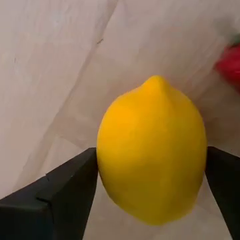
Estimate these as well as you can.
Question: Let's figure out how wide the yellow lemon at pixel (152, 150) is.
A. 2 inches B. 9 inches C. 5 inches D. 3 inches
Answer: A. 2 inches

